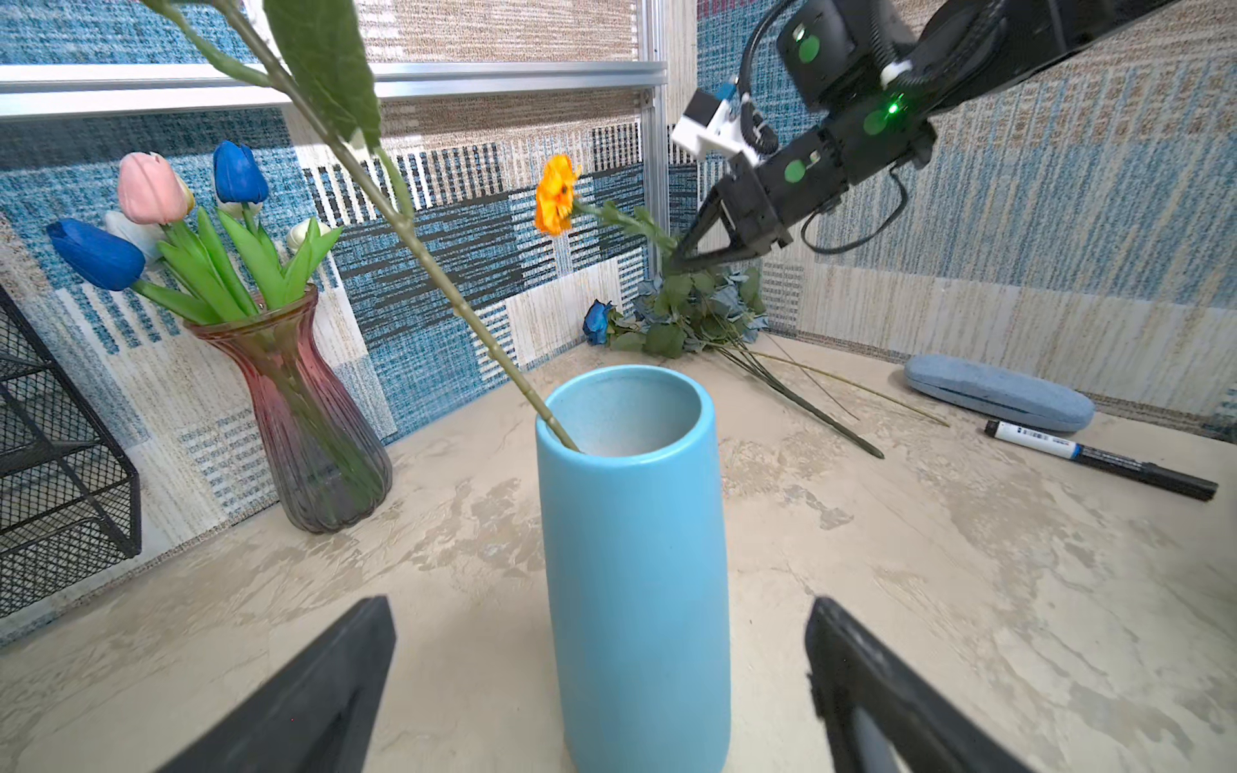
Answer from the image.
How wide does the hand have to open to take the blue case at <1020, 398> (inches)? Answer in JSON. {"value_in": 2.1}
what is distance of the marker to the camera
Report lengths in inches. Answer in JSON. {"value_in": 15.6}
